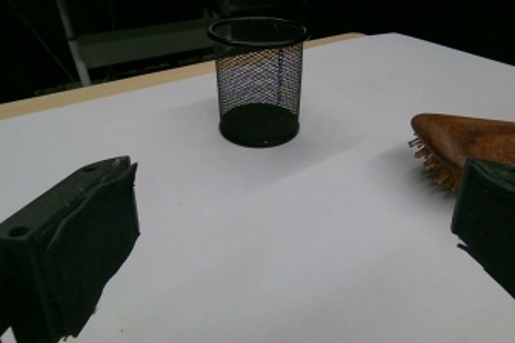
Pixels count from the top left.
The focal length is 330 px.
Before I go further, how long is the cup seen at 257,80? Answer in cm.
12.5
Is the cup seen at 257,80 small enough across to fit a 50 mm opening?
no
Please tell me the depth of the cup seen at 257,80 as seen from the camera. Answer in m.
0.279
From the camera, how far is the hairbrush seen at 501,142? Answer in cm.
24.5
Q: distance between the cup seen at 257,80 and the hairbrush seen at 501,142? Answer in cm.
19.3
